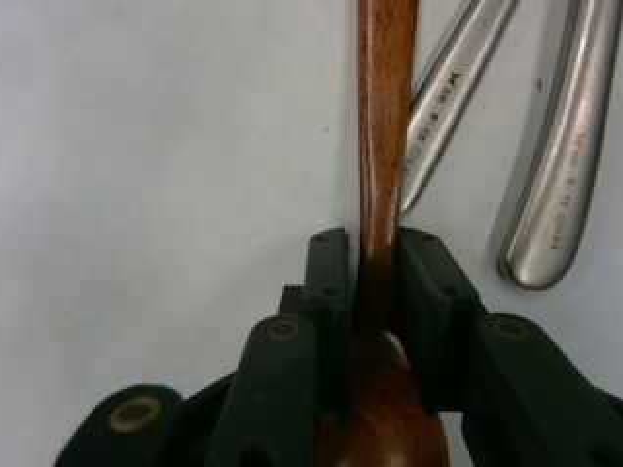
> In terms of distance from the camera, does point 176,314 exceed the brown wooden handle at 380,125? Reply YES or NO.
YES
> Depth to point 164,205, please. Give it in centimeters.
11.3 centimeters
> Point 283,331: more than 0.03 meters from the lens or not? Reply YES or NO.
YES
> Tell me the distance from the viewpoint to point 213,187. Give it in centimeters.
11.2 centimeters
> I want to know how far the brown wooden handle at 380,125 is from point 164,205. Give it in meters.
0.060 meters
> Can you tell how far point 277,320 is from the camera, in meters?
0.070 meters
